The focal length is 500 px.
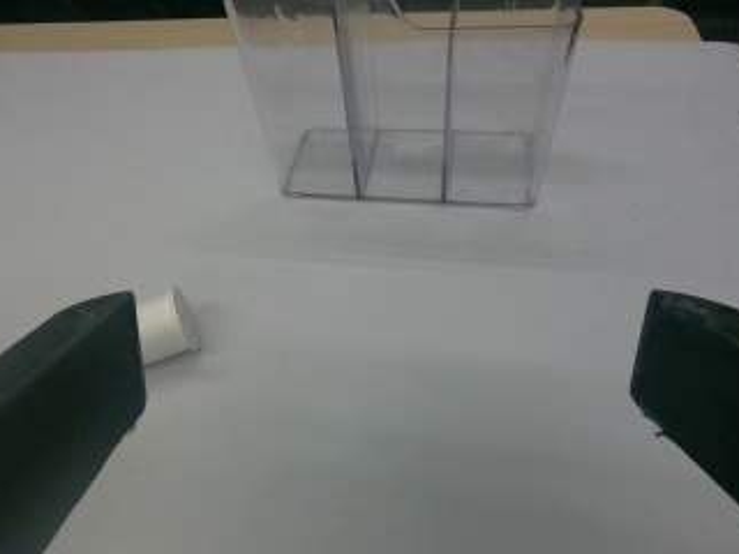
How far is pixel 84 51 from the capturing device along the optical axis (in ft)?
1.290

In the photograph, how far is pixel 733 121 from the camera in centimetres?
27.1

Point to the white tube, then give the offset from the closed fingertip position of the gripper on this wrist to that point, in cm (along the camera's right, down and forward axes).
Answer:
(165, 324), offset (-7.9, 1.1, 7.1)

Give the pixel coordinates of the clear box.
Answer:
(409, 105)

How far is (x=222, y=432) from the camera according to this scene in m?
0.181

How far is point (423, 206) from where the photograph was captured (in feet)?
0.813

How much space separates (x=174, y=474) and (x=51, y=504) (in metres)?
0.123

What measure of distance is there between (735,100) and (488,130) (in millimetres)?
166

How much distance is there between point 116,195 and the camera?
0.895 feet

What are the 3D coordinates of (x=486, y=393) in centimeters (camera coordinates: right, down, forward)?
(4.2, 4.2, 18.4)

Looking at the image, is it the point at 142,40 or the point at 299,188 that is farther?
the point at 142,40

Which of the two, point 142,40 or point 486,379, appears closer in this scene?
point 486,379

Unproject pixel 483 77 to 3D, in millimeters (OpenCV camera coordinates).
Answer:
(43, -76, 194)

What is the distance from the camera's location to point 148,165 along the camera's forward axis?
28.8 centimetres

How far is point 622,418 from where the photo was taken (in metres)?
0.176

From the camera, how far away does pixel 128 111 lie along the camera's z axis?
0.326 meters

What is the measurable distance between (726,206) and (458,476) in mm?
175

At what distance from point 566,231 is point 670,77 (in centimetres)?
14.5

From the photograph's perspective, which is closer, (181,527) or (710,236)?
(181,527)
